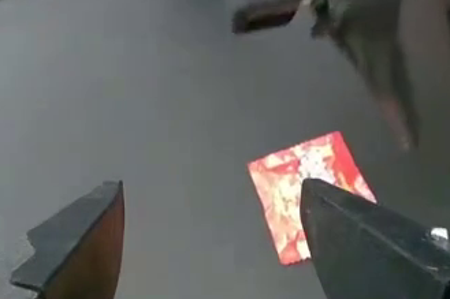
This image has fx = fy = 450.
### Along the approach direction, how far must the gripper still advance to reach the red packet, in meters?
0.206

### Where's the red packet relative to the claw, left or right?
right

